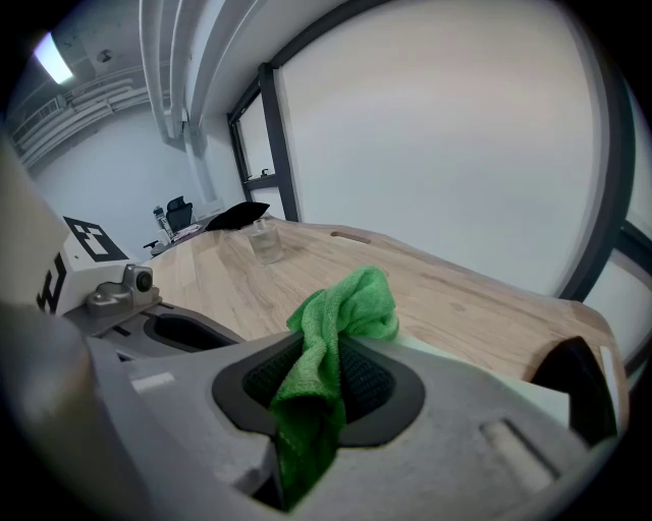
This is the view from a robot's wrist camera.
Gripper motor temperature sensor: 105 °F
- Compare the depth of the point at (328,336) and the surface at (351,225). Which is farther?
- The surface at (351,225) is further away.
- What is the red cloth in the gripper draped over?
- The cloth is green, not red, and it hangs over the gripper's dark-edged opening.
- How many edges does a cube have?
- A cube has 12 edges.
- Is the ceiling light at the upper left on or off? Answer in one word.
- On
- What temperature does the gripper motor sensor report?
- 105 °F
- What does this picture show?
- A gripper holds a green cloth over a light wooden table in a room with white walls and dark-framed panels.
